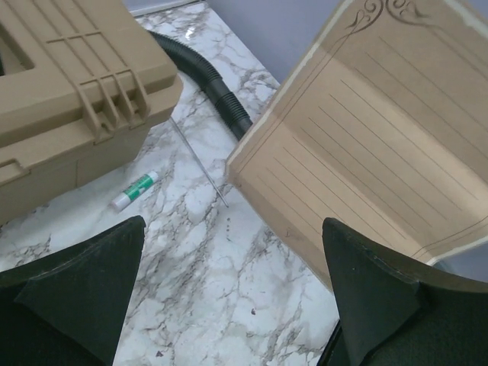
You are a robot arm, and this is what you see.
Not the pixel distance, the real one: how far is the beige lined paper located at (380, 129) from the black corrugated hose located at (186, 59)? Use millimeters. 478 mm.
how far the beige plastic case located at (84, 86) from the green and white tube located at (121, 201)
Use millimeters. 224 mm.
